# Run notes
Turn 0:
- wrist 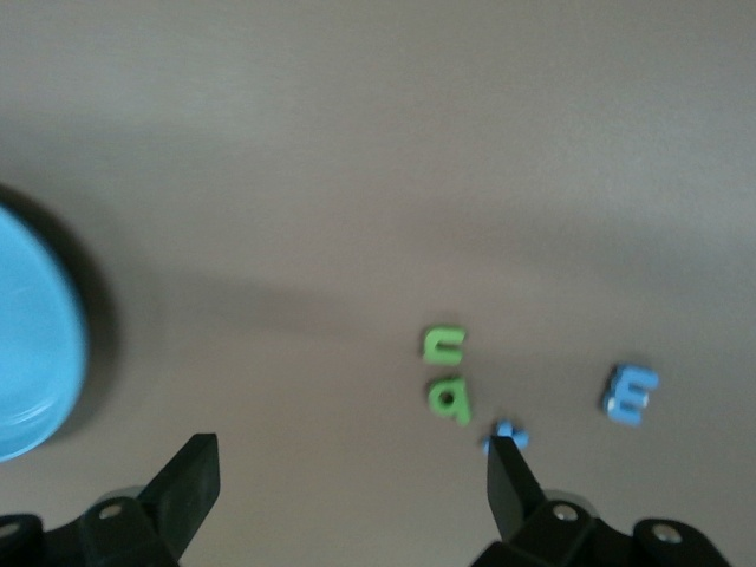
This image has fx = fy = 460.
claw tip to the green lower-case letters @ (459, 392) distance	5.8 inches
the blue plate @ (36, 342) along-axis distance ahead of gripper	5.6 inches
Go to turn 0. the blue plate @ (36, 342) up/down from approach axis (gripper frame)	0.5 inches up
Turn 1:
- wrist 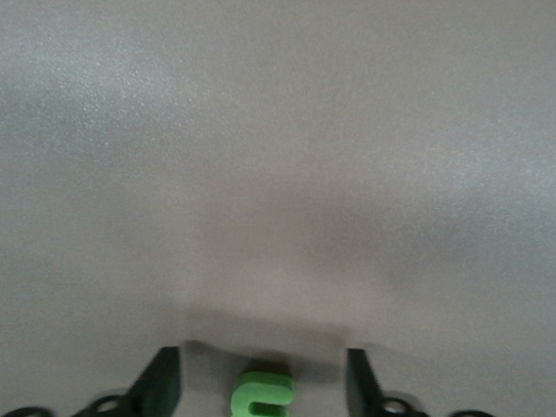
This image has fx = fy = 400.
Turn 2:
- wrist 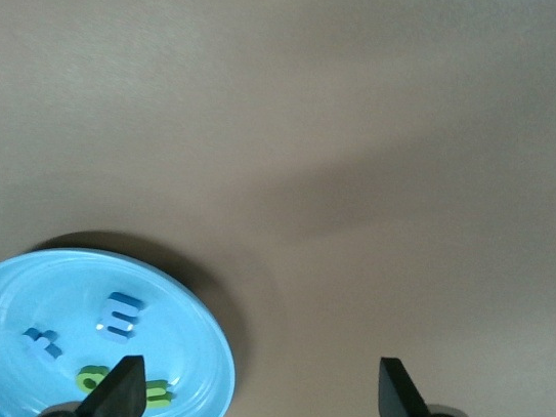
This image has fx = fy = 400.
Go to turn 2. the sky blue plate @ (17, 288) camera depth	10.9 inches
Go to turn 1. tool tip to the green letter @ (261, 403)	0.4 inches
